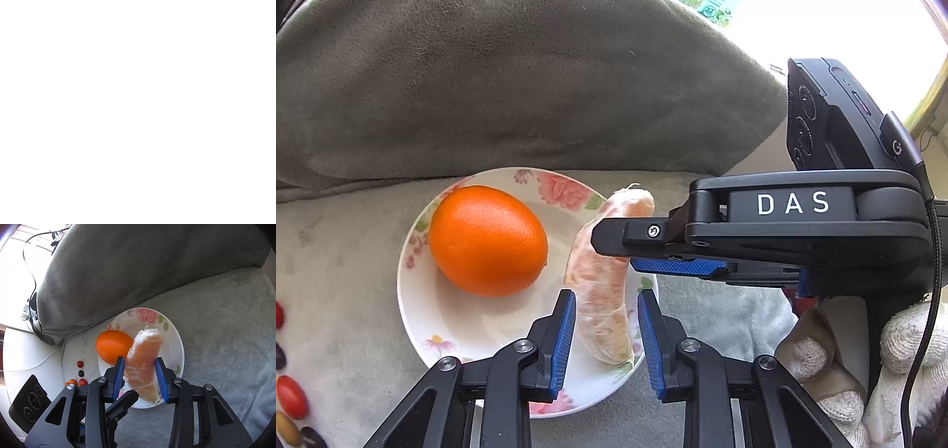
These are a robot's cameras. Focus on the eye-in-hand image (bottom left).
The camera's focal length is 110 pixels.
<question>Let me know whether the plastic-wrapped carrot located at x=145, y=362 is farther from the camera than 30 centimeters.</question>
<answer>nope</answer>
<question>Need depth of the floral white plate located at x=176, y=344 from the camera. [centimeters]</question>
<answer>14.1 centimeters</answer>
<question>Less than 10 centimeters between the lens and pixel x=188, y=355?</question>
<answer>nope</answer>
<question>Checking: how far is pixel x=199, y=259 from the plastic-wrapped carrot located at x=145, y=362 (centimeters)?</question>
<answer>16.7 centimeters</answer>
<question>Estimate the distance from the camera to the grey back cushion located at x=138, y=267. [centimeters]</question>
<answer>13.2 centimeters</answer>
